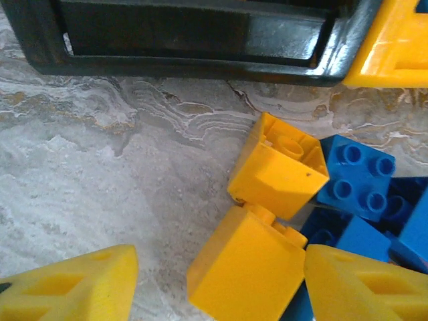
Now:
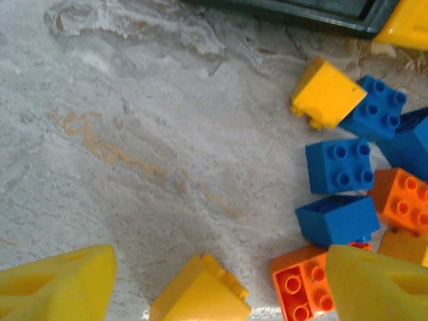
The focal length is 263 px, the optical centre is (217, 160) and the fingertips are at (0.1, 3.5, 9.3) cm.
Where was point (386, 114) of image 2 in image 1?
[367, 190]
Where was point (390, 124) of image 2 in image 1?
[372, 207]
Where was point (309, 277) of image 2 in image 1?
out of view
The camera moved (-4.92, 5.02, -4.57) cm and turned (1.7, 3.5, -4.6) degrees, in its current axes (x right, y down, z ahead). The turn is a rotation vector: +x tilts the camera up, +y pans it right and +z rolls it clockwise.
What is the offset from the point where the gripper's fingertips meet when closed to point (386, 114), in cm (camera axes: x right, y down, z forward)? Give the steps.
Same point in image 1: (367, 190)
Lens distortion: small
With the camera's turn undone = (367, 190) rotated by (-1.7, -3.5, 4.6) degrees = (344, 208)
Disparity in y = 208 - 114 = 94 px
Pixels from centre = 208 - 160 = 48 px
Depth = (focal length * move down - pixels from centre * move ahead) / disparity = (263 * 5.02 - 48 * (-4.57)) / 94 = (1320.26 - (-219.36)) / 94 = 1539.62 / 94 = 16.4 cm
Right of the camera ≈ 10.7 cm
Down from the camera ≈ -3.0 cm
Offset = (right, down, depth) - fingertips = (10.7, -3.0, 16.4) - (0.1, 3.5, 9.3) = (10.6, -6.5, 7.1) cm
If I closed now, would that point be between the fingertips? no
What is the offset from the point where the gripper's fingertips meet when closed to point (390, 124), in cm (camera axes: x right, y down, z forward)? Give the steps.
Same point in image 1: (372, 207)
Lens distortion: small
With the camera's turn undone = (372, 207) rotated by (-1.7, -3.5, 4.6) degrees = (348, 225)
Disparity in y = 225 - 124 = 101 px
Pixels from centre = 225 - 160 = 65 px
Depth = (focal length * move down - pixels from centre * move ahead) / disparity = (263 * 5.02 - 65 * (-4.57)) / 101 = (1320.26 - (-297.05)) / 101 = 1617.31 / 101 = 16.0 cm
Right of the camera ≈ 10.7 cm
Down from the camera ≈ -2.3 cm
Offset = (right, down, depth) - fingertips = (10.7, -2.3, 16.0) - (0.1, 3.5, 9.3) = (10.6, -5.8, 6.7) cm
If I closed now, would that point be between the fingertips? no
